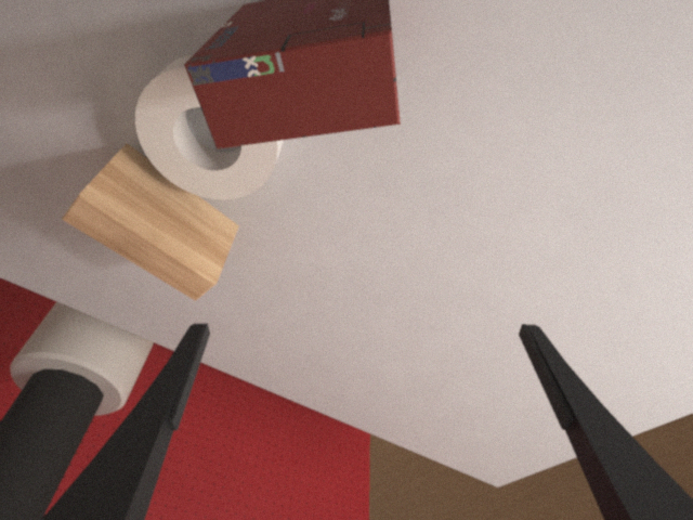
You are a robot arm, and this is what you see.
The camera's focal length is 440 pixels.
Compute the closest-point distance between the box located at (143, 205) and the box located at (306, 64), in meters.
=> ~0.082 meters
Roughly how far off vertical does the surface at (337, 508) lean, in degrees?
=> ~0°
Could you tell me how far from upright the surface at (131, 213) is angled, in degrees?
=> ~0°
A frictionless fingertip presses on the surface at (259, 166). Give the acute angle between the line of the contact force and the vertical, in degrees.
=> ~0°
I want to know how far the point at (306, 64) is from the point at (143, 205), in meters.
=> ~0.132 meters
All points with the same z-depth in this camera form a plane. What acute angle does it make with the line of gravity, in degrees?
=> ~49°
